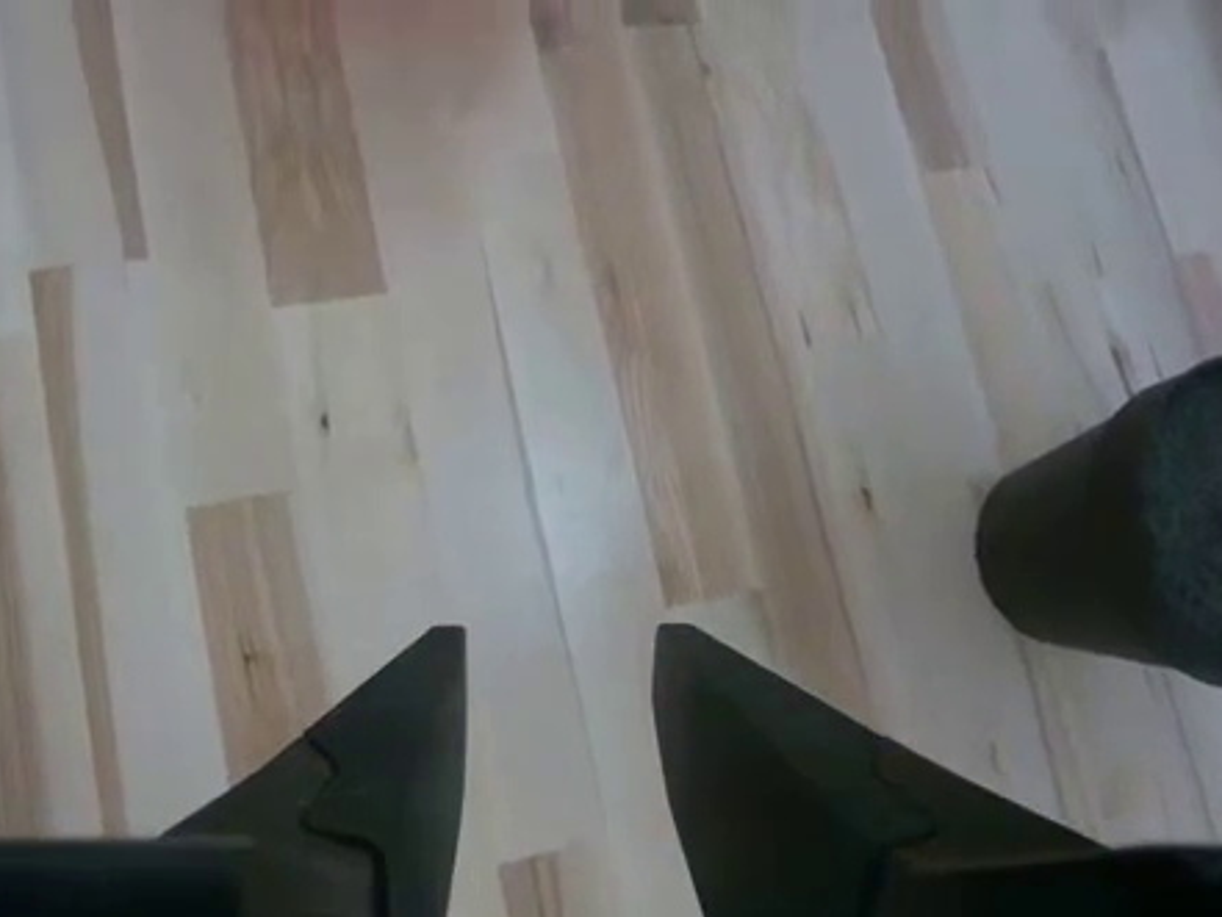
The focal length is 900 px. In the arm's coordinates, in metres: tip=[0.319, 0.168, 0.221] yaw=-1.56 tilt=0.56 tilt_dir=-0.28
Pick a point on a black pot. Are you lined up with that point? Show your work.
Black pot: pixel (1192, 541)
Where the gripper would land: (397, 661)
Error right in the picture ≈ 0.274 m
Error up in the picture ≈ 0.043 m
Picture right, in the arm's axes = (cos(yaw), sin(yaw)) = (cos(-1.56), sin(-1.56)) = (0.011, -1.000)
Picture up, in the arm's axes = (-sin(yaw), cos(yaw)) = (1.000, 0.011)
Move = error right × picture right + error up × picture up = 0.274 × (0.011, -1.000) + 0.043 × (1.000, 0.011) = (0.046, -0.274) m
Goal = tip + move = (0.319, 0.168) + (0.046, -0.274) = (0.365, -0.106) m
Distance to move = √(0.046² + (-0.274)²) = 0.278 m
Lined up (within 0.02 m)? 0.278 ≥ 0.02, so no
